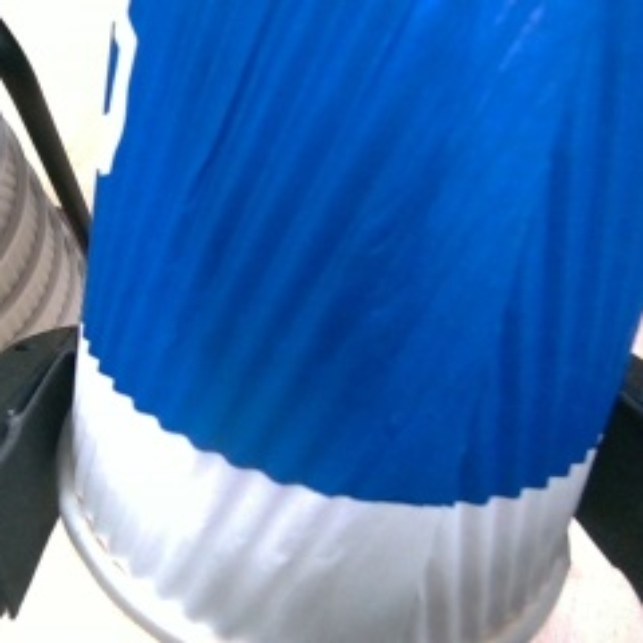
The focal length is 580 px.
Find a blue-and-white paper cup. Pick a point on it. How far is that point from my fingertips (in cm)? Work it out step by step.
Where the fingertips would meet: pixel (299, 360), depth ≈ 11.4 cm
Blue-and-white paper cup: pixel (397, 180), depth ≈ 4.1 cm
Forward = object depth − fingertip depth = 4.1 − 11.4 = -7.3 cm
Right of the fingertips ≈ 0.1 cm
Down from the fingertips ≈ -1.7 cm
Straight-line distance = √(forward² + right² + down²) = √((-7.3)² + 0.1² + (-1.7)²) = 7.5 cm
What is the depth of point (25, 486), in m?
0.070
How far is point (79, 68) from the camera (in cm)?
28.1
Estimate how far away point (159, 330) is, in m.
0.052
